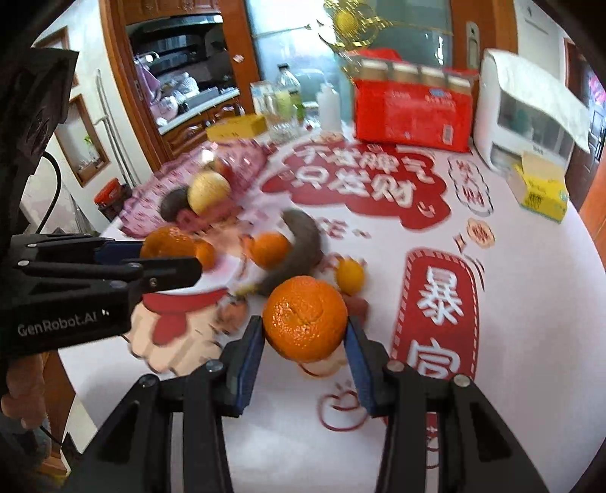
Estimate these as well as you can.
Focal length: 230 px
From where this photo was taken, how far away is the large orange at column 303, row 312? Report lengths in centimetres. It's 10.3 cm away.
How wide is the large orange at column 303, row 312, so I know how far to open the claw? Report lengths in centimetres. About 4.1 cm, judging by the image.
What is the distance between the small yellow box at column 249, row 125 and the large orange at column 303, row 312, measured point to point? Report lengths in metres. The distance is about 0.620 m.
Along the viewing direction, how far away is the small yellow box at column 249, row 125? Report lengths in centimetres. The camera is 55.3 cm from the small yellow box at column 249, row 125.
